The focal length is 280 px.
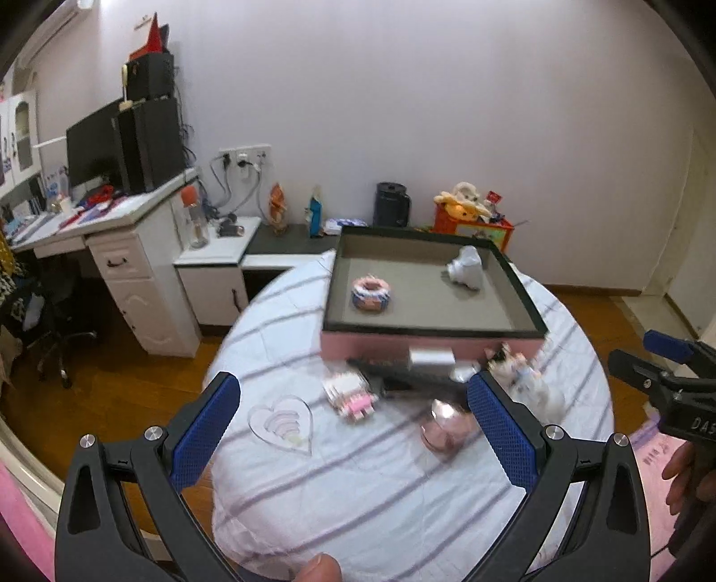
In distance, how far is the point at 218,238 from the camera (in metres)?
1.078

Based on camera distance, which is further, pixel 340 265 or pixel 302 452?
pixel 340 265

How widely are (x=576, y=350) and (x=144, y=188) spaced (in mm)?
1340

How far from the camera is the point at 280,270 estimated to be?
3.370 feet

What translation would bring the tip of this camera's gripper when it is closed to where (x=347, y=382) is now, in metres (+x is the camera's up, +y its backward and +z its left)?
(-0.054, -0.139, 0.004)

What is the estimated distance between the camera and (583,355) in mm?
314

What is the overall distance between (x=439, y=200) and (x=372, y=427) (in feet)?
3.378

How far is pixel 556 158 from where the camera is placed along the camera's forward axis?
1.046 metres

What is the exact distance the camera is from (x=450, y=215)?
1051 millimetres

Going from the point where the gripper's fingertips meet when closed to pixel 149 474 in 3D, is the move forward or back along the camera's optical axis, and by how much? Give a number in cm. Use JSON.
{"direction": "back", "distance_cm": 8.6}

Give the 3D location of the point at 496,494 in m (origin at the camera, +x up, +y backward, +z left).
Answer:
(-0.192, -0.185, -0.140)

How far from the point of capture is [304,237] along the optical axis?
1177 millimetres

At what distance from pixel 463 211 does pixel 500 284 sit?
699mm

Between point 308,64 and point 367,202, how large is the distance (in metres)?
0.702

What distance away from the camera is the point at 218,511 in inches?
7.78

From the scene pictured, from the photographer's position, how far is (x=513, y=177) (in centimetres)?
114.6

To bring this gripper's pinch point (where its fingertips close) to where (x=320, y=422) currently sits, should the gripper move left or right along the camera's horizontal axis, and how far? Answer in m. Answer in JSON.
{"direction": "left", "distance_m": 0.031}

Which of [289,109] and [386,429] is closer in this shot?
[386,429]

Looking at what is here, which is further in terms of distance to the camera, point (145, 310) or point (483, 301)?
point (145, 310)

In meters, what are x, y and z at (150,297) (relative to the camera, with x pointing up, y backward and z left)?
(-0.011, -0.869, 0.782)

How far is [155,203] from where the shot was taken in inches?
30.96

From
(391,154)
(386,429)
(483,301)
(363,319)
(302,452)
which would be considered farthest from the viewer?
(391,154)

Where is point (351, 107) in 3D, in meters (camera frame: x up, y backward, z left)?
(0.783, -0.967, -0.003)

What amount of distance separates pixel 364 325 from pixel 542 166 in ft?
4.810

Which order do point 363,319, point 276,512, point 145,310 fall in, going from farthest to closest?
point 145,310 → point 363,319 → point 276,512

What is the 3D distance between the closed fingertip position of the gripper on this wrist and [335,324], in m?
0.158

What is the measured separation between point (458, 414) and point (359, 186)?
114.8cm
